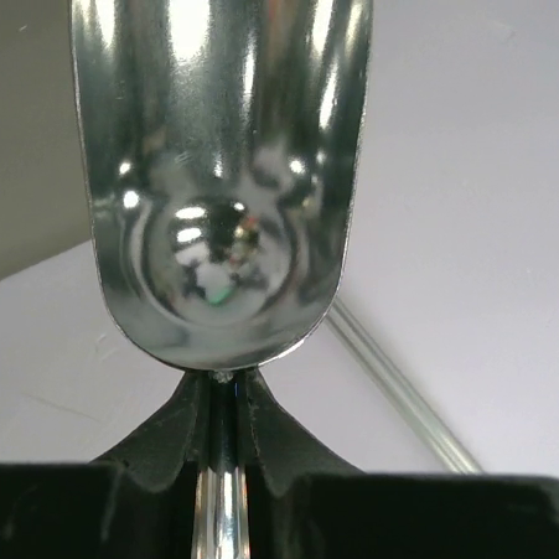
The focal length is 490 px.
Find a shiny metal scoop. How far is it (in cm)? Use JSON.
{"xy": [221, 105], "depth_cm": 10.6}
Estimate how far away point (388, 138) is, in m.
0.61
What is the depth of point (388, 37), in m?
0.55
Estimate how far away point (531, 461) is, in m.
0.68
